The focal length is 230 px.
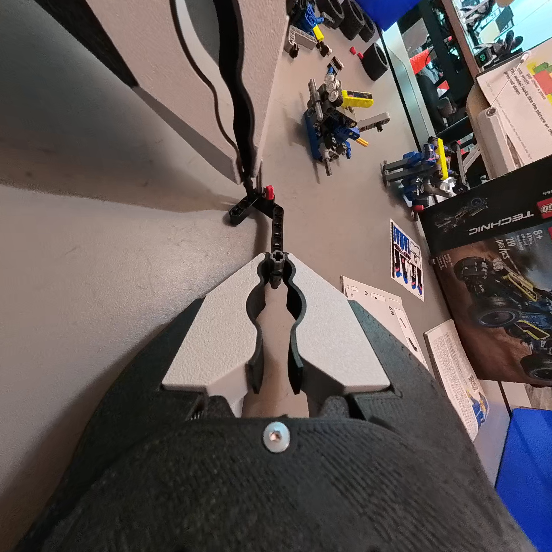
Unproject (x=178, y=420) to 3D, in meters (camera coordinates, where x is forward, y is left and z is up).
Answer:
(0.056, 0.023, -0.035)

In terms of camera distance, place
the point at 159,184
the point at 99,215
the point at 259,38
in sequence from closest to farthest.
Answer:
the point at 259,38, the point at 99,215, the point at 159,184

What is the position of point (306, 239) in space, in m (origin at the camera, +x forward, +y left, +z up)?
(0.192, -0.026, 0.030)

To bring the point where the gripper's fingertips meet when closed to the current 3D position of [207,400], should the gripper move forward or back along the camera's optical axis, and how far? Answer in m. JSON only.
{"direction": "back", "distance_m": 0.092}

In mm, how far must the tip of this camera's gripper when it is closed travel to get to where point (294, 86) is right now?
198

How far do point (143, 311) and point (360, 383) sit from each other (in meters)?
0.098

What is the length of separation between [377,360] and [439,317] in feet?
1.029

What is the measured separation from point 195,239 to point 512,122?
0.482 m

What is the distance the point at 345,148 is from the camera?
0.719ft

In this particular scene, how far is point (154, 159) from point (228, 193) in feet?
0.150

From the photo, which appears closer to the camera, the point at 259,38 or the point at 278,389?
the point at 259,38

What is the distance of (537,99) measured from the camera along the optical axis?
32.6 cm

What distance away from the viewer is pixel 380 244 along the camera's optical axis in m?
0.265

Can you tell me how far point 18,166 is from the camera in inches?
3.74

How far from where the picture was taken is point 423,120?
0.523 meters

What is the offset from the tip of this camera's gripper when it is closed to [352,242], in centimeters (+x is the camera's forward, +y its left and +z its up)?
(8.0, -7.6, 1.9)

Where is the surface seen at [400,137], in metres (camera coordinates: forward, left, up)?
(0.400, -0.215, 0.238)

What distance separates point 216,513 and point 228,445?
1.0 centimetres

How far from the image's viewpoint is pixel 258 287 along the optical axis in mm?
102

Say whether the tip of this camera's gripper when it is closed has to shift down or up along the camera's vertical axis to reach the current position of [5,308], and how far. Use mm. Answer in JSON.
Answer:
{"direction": "down", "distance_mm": 26}

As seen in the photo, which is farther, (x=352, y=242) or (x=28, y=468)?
(x=352, y=242)

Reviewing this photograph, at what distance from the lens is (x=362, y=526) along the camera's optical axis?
0.039 m

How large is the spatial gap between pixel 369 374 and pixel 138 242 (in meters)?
0.116

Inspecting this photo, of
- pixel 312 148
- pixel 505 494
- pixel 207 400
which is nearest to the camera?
pixel 207 400

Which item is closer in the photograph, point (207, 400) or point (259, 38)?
point (207, 400)

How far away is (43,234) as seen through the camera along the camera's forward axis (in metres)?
0.095

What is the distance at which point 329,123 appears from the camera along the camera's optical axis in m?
0.212
